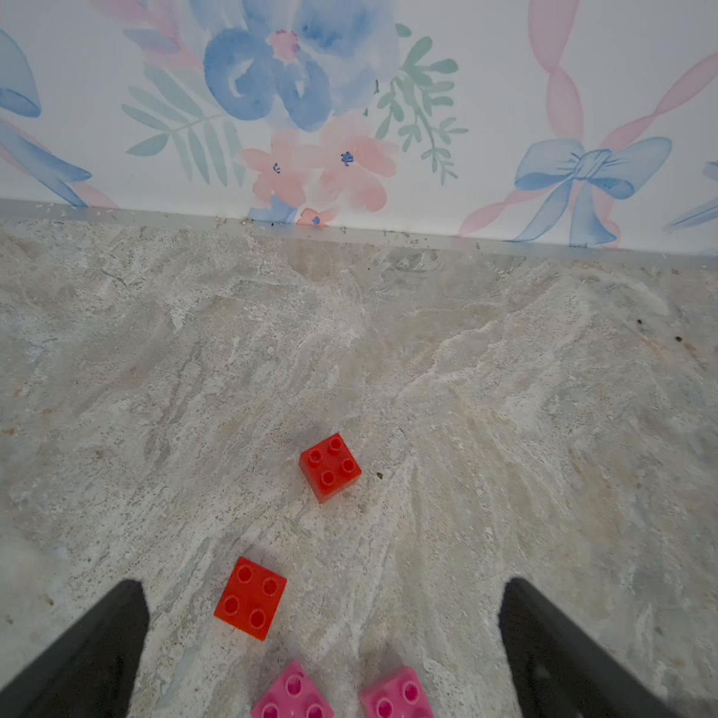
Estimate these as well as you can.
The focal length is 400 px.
Q1. Teleop check — nudging the hand 4 cm forward, would it still be short of the red brick at (249, 597)? Answer yes or no.
A1. Yes.

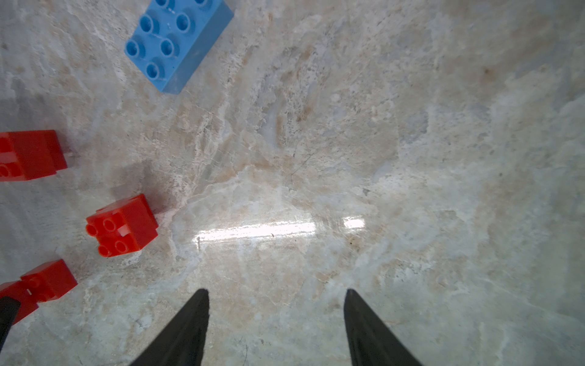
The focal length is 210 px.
Q2. Teleop check — nudging the hand 20 cm forward, would it still be short of the longer blue plastic brick at (177, 41)? Answer yes or no.
A2. No.

